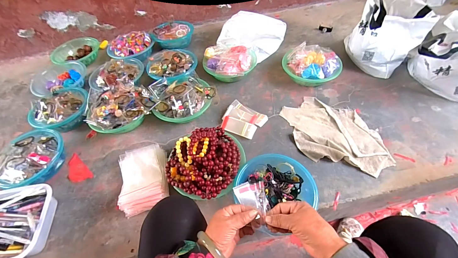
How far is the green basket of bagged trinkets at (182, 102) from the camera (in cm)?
88.4
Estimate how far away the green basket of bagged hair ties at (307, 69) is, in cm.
95.8
